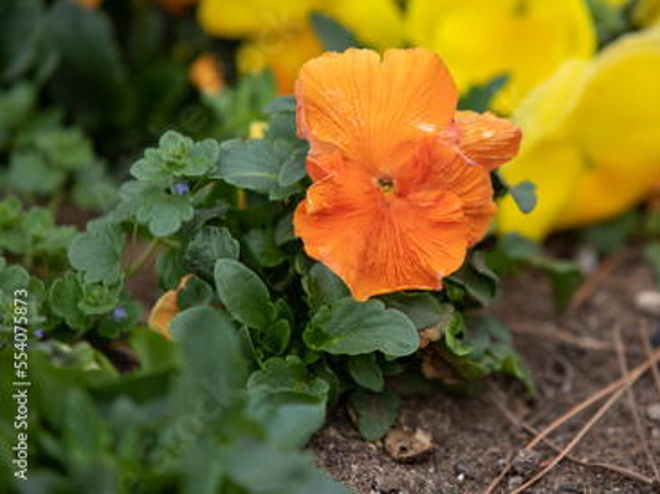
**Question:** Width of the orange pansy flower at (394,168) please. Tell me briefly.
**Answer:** About 5.7 centimeters across.

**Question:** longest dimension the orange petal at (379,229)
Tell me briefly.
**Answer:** Around 4.1 centimeters long.

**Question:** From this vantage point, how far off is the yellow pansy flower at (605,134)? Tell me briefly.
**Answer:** Maybe 42.4 centimeters.

